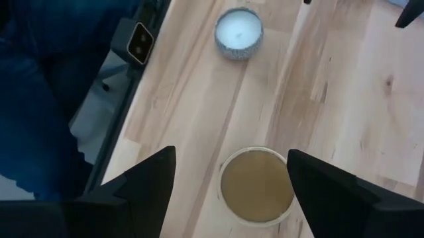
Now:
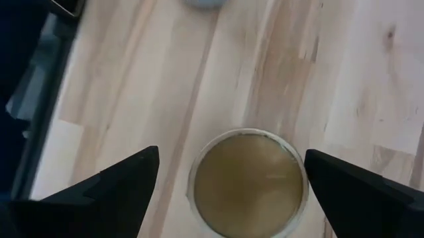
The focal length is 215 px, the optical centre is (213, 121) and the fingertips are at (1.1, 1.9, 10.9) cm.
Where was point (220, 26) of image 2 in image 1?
[248, 74]
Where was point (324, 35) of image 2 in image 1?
[332, 82]
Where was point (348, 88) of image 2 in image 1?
[353, 125]
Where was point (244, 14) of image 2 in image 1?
[267, 65]
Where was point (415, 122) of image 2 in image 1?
[414, 157]
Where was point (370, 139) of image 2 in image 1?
[373, 169]
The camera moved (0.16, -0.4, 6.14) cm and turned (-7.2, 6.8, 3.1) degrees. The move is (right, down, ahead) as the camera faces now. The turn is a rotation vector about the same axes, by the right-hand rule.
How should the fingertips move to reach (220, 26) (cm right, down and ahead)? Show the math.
In image 1: (248, 74)
Lens distortion: small
Without the rotation = (248, 74) rotated by (7.2, -6.8, -3.1) degrees = (220, 44)
Parallax in y = 44 - 26 = 18 px
Pixels from centre = 44 - 121 = -77 px
Depth = (focal length * move down - pixels from centre * move ahead) / parallax = (215 * (-0.4) - (-77) * 6.14) / 18 = (-86 - (-472.78)) / 18 = 386.78 / 18 = 21.5 cm
Right of the camera = (x - centre x) * depth / focal length = (220 - 213) * 21.5 / 215 = 0.7 cm
Down from the camera = (y - centre y) * depth / focal length = (26 - 121) * 21.5 / 215 = -9.5 cm
From the fingertips = (right, down, depth) - fingertips = (0.7, -9.5, 21.5) - (1.1, 1.9, 10.9) = (-0.4, -11.4, 10.6) cm
Between the fingers? no
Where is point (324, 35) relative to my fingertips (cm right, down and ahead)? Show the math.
In image 1: (332, 82)
Lens distortion: small
Without the rotation = (332, 82) rotated by (7.2, -6.8, -3.1) degrees = (301, 51)
Parallax in x = 301 - 324 = -23 px
Pixels from centre = 301 - 213 = 88 px
Depth = (focal length * move right - pixels from centre * move ahead) / parallax = (215 * 0.16 - 88 * 6.14) / (-23) = (34.4 - 540.32) / (-23) = -505.92 / (-23) = 22.0 cm
Right of the camera: about 11.5 cm
Down from the camera: about -8.9 cm
From the fingertips = (right, down, depth) - fingertips = (11.5, -8.9, 22.0) - (1.1, 1.9, 10.9) = (10.4, -10.8, 11.1) cm
Between the fingers? no
